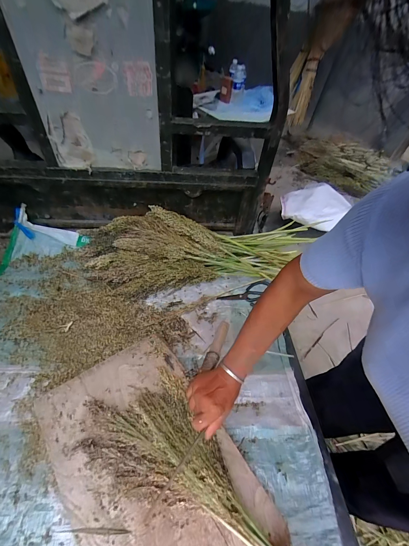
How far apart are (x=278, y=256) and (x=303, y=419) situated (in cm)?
52.8

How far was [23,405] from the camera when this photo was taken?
576mm

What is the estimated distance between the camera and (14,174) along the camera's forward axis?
28.34 inches

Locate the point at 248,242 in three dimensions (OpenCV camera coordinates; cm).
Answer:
(16.0, -11.2, 91.3)

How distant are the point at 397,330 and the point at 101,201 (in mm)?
843

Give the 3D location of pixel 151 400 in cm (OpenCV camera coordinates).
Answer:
(-11.4, 27.6, 54.8)

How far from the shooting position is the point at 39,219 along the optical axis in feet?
2.851

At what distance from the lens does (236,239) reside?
894mm

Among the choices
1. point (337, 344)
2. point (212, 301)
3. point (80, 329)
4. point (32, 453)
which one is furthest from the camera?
point (337, 344)

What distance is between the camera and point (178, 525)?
441 millimetres

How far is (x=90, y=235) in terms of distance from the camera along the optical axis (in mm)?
888

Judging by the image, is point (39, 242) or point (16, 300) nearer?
point (16, 300)

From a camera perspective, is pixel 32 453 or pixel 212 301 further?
pixel 212 301

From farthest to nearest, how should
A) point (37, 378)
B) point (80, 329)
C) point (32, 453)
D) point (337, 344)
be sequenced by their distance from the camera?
1. point (337, 344)
2. point (80, 329)
3. point (37, 378)
4. point (32, 453)

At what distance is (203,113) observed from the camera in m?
1.770

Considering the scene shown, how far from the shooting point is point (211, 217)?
91.6 cm

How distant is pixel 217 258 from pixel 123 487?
1.982 feet

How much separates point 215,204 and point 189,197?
0.343 ft

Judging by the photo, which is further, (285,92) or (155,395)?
(285,92)

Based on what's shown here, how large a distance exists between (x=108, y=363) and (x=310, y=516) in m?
0.513

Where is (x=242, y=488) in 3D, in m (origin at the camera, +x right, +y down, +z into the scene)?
(0.071, 0.406, 0.477)

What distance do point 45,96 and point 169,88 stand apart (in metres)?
0.286

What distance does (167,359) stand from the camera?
24.47 inches
